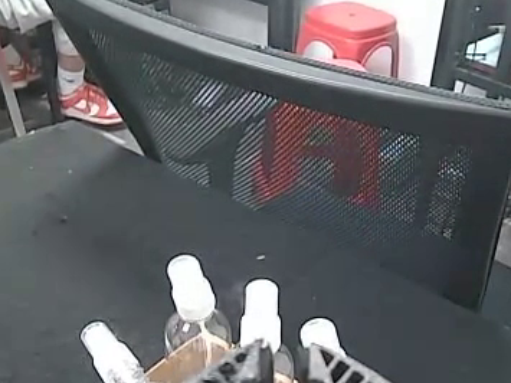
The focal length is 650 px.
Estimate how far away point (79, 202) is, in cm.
62.1
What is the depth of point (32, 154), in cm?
68.1
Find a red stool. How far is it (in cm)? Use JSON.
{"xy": [354, 30], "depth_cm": 178.9}
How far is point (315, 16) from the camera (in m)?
1.866
